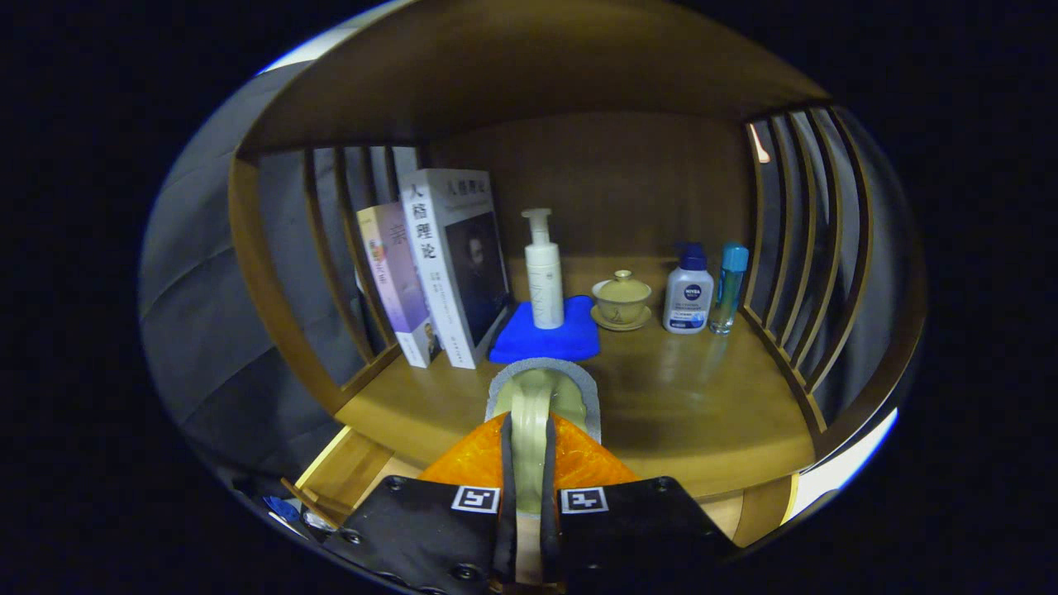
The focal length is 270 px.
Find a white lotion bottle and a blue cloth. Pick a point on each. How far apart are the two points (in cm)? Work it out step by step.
White lotion bottle: pixel (541, 250), depth ≈ 32.5 cm
Blue cloth: pixel (567, 344), depth ≈ 32.2 cm
Offset across the image ≈ 13.4 cm
Depth offset = 32.5 - 32.2 = 0.3 cm
Straight-line distance = √(offset across the image² + depth offset²) = √(13.4² + 0.3²) = 13.4 cm
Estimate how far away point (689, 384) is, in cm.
25.2
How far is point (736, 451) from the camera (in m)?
0.156
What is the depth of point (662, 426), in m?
0.211
